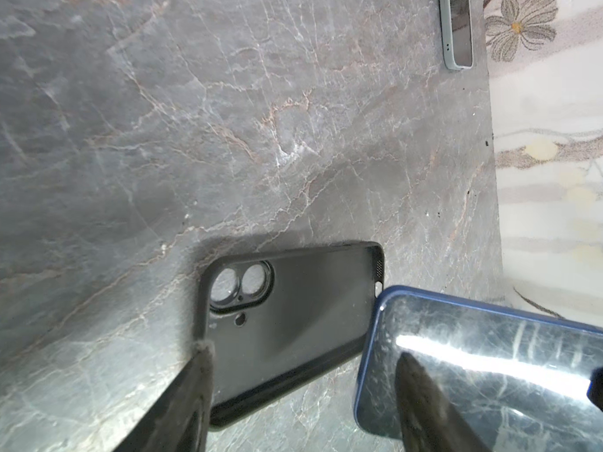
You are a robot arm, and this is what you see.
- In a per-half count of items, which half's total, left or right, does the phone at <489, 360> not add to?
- Left.
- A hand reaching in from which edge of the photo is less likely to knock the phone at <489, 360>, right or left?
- Left.
